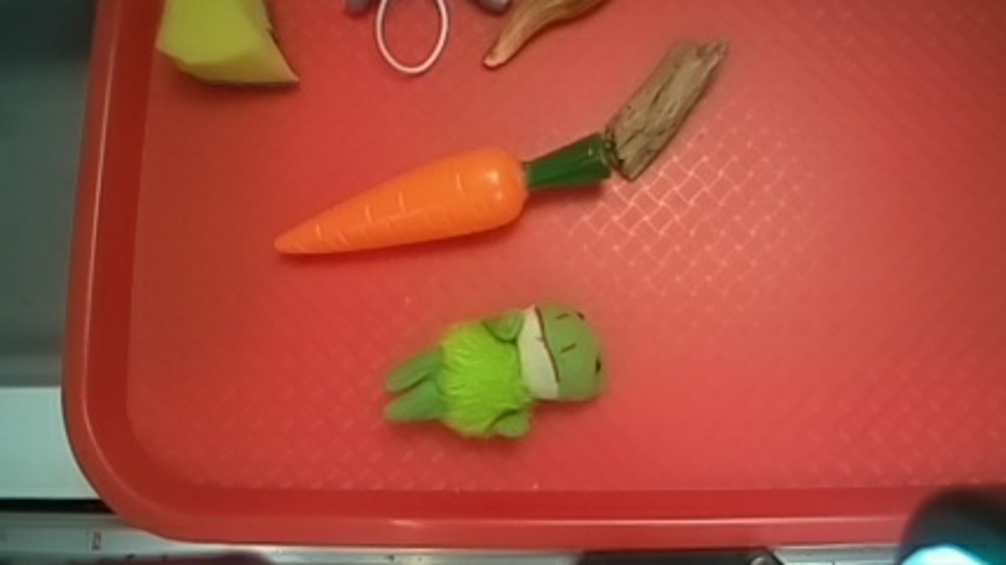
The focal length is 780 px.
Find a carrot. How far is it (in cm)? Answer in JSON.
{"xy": [470, 193], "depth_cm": 27.4}
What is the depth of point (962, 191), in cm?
30.7
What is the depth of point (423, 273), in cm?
29.7
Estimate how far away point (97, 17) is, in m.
0.300
